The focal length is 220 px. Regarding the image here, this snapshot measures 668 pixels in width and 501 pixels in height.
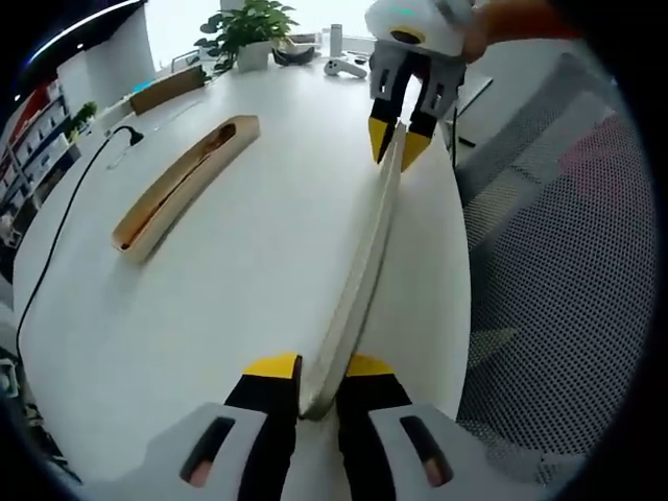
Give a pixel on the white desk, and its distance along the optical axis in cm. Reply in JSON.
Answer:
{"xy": [230, 282], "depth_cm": 14.7}

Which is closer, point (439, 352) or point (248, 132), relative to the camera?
point (439, 352)

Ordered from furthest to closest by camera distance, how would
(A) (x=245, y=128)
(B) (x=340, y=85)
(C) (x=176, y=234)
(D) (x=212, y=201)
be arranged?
(B) (x=340, y=85) → (A) (x=245, y=128) → (D) (x=212, y=201) → (C) (x=176, y=234)

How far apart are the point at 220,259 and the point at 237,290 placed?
32 millimetres

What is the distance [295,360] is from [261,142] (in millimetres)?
256

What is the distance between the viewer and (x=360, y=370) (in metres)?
0.083

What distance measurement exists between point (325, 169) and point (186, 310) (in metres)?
0.183

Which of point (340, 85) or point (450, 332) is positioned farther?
point (340, 85)

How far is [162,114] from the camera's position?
0.399 meters

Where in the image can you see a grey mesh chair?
(564, 282)

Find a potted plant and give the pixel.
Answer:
[248,26]

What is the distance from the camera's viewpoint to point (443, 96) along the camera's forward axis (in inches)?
5.45

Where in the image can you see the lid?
(365, 261)

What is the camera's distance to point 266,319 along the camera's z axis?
0.439 ft

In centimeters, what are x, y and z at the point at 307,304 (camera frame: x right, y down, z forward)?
(-1.2, 3.4, 14.1)

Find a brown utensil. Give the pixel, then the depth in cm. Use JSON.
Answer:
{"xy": [198, 157], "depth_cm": 22.0}

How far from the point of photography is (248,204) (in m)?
0.189

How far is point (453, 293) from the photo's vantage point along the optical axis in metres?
0.146

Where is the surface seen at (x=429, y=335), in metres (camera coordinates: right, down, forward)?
(0.069, 0.056, 0.129)

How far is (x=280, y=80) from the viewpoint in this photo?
1.521ft

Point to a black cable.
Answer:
(69, 207)

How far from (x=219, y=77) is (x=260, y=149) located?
75.1cm

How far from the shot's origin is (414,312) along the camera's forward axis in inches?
5.45
